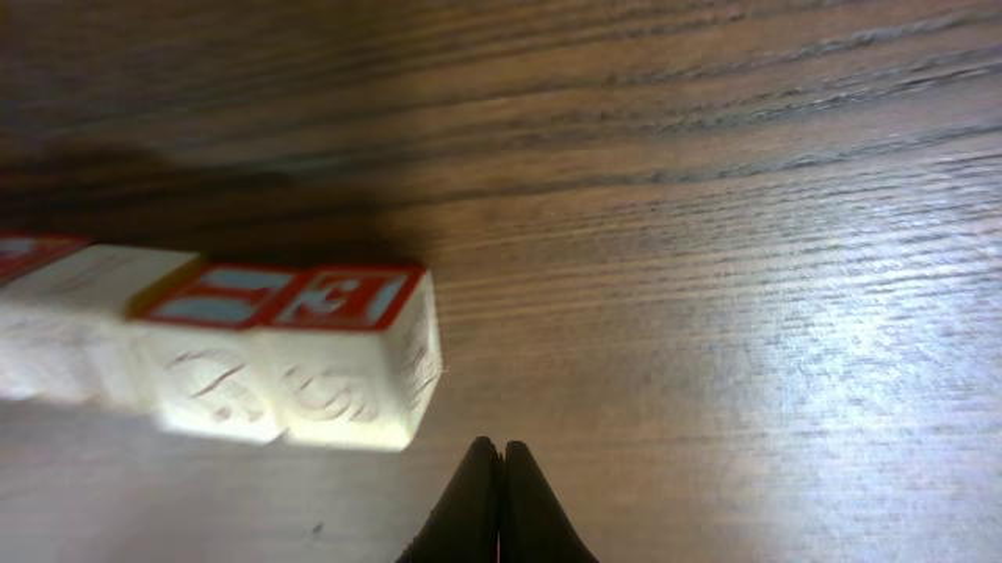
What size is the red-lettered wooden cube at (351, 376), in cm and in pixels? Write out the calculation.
Real span: about 4.1 cm
Edge pixels: (351, 268), (351, 446)
Span in the image = 446 - 268 = 178 px
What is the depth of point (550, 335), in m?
0.126
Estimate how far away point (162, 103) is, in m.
0.113
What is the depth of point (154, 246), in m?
0.132
